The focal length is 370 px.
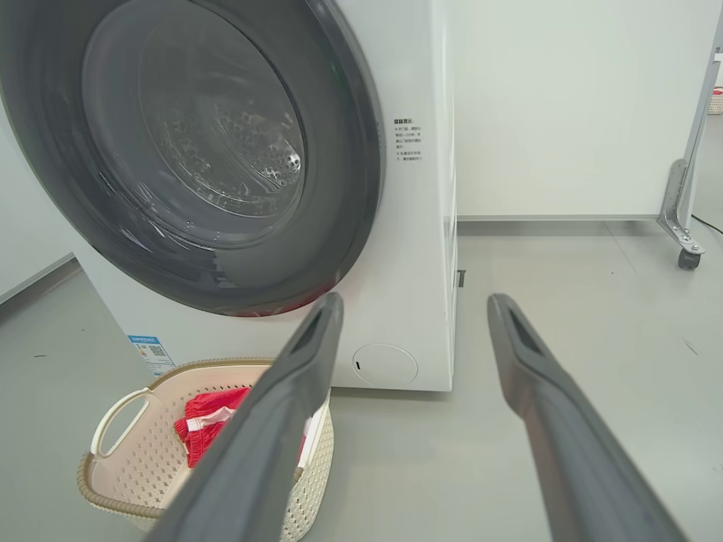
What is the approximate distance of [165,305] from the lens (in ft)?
2.000

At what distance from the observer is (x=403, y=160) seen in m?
0.414

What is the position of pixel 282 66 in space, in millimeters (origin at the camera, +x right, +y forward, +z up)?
(-73, 373, 193)

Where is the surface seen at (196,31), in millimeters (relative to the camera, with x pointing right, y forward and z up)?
(-171, 417, 249)

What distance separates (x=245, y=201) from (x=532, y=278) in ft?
2.271

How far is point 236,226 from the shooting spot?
0.539 m

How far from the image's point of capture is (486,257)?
3.290 feet

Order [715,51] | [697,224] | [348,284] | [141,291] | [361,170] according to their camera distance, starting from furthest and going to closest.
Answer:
1. [697,224]
2. [715,51]
3. [141,291]
4. [348,284]
5. [361,170]

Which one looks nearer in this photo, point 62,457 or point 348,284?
point 348,284

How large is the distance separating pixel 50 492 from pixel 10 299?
2.758 ft

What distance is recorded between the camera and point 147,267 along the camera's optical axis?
1.733 feet

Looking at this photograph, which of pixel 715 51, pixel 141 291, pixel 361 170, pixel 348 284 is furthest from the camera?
pixel 715 51

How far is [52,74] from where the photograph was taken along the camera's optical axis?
0.452m

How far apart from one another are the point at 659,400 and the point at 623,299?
29.0cm

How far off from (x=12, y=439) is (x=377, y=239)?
782 millimetres

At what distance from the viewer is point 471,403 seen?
1.970 ft

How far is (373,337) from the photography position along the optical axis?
557 mm

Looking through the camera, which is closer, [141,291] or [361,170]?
[361,170]

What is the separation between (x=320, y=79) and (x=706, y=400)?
72.7 centimetres

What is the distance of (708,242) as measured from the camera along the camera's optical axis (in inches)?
35.77

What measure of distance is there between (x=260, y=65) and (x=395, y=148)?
6.49 inches

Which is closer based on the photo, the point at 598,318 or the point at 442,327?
the point at 442,327

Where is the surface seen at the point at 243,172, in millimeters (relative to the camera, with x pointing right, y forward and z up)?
(-151, 510, 127)
